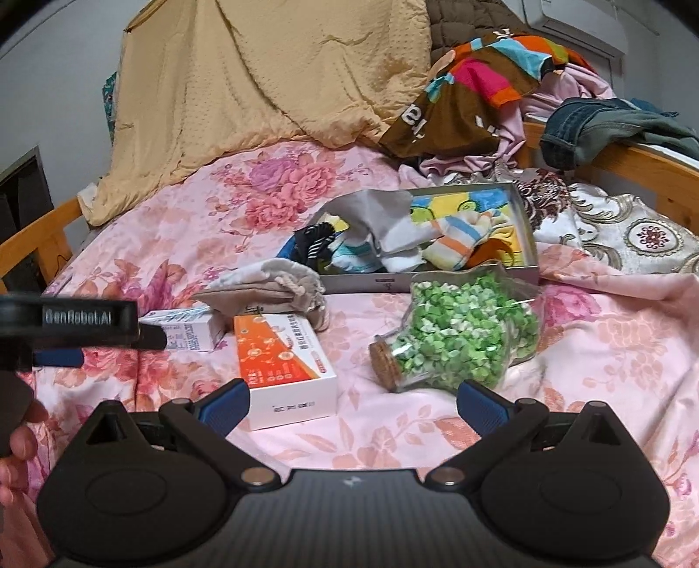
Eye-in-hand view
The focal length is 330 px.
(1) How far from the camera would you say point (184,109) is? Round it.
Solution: Around 0.82 m.
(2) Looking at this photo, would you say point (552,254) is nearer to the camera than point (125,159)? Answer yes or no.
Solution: yes
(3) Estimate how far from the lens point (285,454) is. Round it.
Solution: Maybe 0.23 m.
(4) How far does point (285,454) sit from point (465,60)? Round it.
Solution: Approximately 0.85 m.
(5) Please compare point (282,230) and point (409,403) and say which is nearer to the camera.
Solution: Point (409,403) is the nearer one.
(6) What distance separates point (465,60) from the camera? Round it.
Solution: It's roughly 0.59 m from the lens.
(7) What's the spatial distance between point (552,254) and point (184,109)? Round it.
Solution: About 1.09 m.
